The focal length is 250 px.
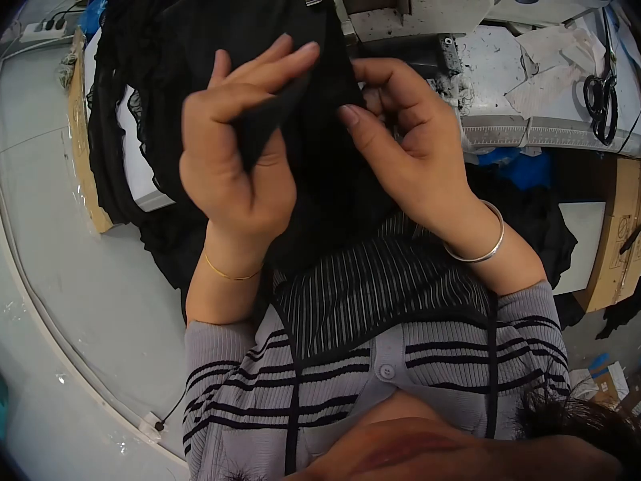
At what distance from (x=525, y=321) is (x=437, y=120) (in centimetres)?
21.2

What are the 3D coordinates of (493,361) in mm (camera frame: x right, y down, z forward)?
(140, 99, 147)

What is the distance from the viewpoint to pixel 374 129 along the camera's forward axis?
14.4 cm

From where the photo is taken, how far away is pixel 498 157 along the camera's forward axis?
664mm

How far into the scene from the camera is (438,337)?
0.584 feet

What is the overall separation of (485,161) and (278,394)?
888 mm

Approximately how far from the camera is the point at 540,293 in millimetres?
191

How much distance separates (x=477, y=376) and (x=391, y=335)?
83 mm

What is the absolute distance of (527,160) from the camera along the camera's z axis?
62.9 centimetres

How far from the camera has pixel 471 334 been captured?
6.79 inches

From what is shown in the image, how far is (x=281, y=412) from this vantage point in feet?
0.521

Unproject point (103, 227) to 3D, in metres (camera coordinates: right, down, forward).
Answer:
(-0.576, -0.032, 0.464)

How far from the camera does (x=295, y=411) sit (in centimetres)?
15.6

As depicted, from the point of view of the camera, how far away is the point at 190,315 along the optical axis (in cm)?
27.5

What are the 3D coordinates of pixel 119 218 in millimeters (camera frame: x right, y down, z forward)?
(-464, -49, 428)
